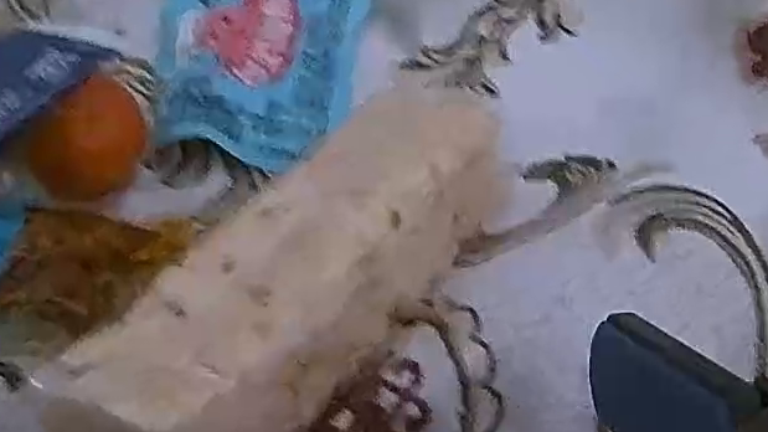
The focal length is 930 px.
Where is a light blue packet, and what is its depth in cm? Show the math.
Location: (262, 19)
Edges: (162, 29), (353, 67)
Size in pixels = √((353 − 162)² + (67 − 29)²) = 195 px
Actual size ≈ 6.1 cm
Depth = focal length × actual size ÷ size in pixels = 930 × 6.1 ÷ 195 = 29.1 cm
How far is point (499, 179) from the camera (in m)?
0.216
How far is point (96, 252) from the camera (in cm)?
21.0
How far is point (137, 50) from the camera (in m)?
0.292
